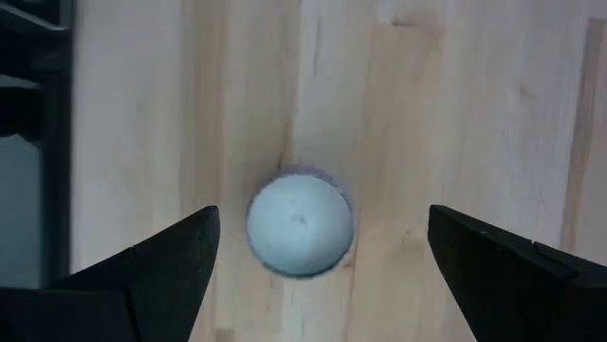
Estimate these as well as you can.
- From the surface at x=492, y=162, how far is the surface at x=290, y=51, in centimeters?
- 14.5 cm
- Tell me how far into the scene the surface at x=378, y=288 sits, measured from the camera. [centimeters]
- 20.2 cm
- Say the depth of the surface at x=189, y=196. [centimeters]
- 19.5 cm
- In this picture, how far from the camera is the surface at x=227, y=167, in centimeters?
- 19.4 cm
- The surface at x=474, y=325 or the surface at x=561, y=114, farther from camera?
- The surface at x=561, y=114
